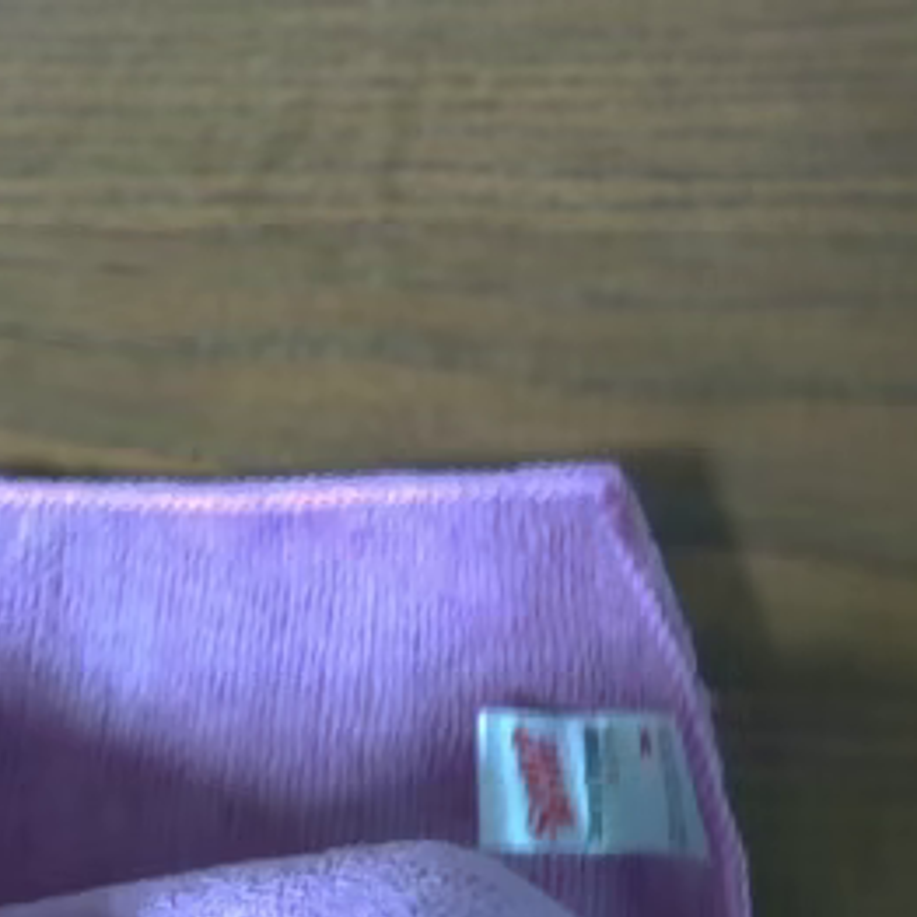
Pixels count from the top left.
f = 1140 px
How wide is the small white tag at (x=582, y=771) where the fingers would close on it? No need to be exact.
around 20 millimetres
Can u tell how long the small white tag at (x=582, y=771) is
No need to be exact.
around 31 millimetres
